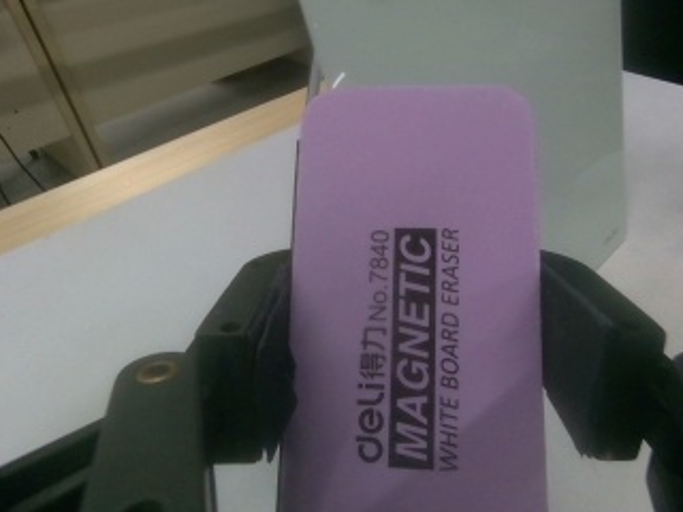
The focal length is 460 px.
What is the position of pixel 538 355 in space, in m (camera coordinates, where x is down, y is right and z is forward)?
(0.017, 0.034, 0.078)

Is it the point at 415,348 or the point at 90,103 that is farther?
the point at 90,103

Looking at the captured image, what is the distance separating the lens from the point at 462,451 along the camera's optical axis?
7.6 centimetres

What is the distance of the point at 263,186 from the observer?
39.9 centimetres

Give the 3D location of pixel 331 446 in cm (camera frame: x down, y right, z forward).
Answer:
(3.2, -0.2, 7.9)

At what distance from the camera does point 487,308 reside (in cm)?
8.0

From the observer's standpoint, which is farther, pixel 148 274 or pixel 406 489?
pixel 148 274

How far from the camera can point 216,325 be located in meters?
0.071

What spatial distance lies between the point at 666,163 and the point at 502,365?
42.9 centimetres

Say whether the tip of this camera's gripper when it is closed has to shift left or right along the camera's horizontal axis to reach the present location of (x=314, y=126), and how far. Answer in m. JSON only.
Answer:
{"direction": "left", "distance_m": 0.021}

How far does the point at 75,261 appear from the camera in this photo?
34.0 centimetres

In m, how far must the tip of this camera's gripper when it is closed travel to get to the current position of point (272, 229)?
0.257

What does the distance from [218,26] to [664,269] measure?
1595mm

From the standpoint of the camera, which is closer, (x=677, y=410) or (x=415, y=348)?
(x=677, y=410)

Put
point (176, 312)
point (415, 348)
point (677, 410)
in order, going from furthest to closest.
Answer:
point (176, 312), point (415, 348), point (677, 410)

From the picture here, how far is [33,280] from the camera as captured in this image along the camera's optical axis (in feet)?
1.082

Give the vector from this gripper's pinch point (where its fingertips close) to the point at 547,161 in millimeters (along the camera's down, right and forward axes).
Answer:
(-59, 97, 133)

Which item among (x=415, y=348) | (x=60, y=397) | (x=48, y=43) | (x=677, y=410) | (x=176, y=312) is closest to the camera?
(x=677, y=410)

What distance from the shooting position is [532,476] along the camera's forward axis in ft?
0.245

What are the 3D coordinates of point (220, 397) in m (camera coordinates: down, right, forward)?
(0.021, -0.018, 0.070)

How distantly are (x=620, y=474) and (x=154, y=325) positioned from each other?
0.271 m

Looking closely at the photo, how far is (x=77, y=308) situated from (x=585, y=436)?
1.044 feet

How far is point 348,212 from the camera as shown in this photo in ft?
0.282

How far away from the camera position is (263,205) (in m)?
0.381

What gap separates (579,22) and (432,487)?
260 millimetres

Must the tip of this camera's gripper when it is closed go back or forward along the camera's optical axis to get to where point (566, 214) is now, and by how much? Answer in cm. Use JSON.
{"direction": "forward", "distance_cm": 15.7}

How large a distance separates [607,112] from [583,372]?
26.4 centimetres
